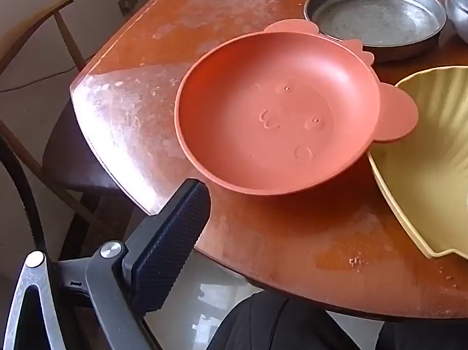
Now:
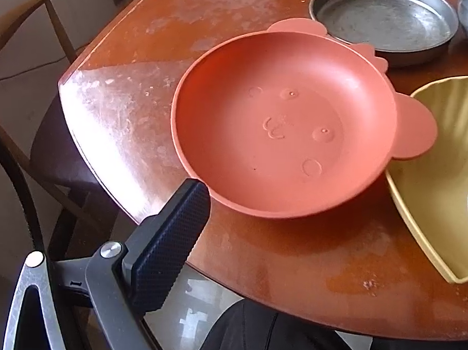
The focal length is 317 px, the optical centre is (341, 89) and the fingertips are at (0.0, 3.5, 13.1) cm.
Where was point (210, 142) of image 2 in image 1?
[211, 134]
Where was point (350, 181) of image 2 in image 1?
[336, 162]
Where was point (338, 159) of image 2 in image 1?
[327, 144]
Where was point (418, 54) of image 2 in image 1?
[406, 47]
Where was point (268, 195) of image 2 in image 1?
[262, 177]
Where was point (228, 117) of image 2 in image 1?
[227, 111]
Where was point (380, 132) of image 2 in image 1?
[364, 119]
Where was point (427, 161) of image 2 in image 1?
[411, 147]
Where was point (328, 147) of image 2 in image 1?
[319, 135]
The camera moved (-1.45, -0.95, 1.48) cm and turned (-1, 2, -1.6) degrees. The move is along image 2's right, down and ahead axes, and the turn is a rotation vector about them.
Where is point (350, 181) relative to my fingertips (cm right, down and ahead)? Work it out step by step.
Match in image 1: (336, 162)
Lens distortion: small
Corrected for the turn = (336, 162) rotated by (1, -2, 1.6) degrees = (323, 156)
Disparity in x = 323 - 350 = -27 px
Pixels from centre = 323 - 341 = -18 px
Depth = (focal length * move right - pixels from centre * move ahead) / disparity = (317 * (-1.45) - (-18) * 1.48) / (-27) = (-459.65 - (-26.64)) / (-27) = -433.01 / (-27) = 16.0 cm
Right of the camera ~ 0.5 cm
Down from the camera ~ 4.8 cm
Offset = (right, down, depth) - fingertips = (0.5, 4.8, 16.0) - (0.0, 3.5, 13.1) = (0.5, 1.3, 2.9) cm
Between the fingers? no
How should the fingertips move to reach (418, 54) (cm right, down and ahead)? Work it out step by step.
Match in image 1: (406, 47)
Lens distortion: small
Corrected for the turn = (406, 47) rotated by (1, -2, 1.6) degrees = (396, 43)
Disparity in x = 396 - 418 = -22 px
Pixels from centre = 396 - 341 = 55 px
Depth = (focal length * move right - pixels from centre * move ahead) / disparity = (317 * (-1.45) - 55 * 1.48) / (-22) = (-459.65 - 81.4) / (-22) = -541.05 / (-22) = 24.6 cm
Right of the camera ~ 6.1 cm
Down from the camera ~ -2.8 cm
Offset = (right, down, depth) - fingertips = (6.1, -2.8, 24.6) - (0.0, 3.5, 13.1) = (6.1, -6.3, 11.5) cm
Between the fingers? no
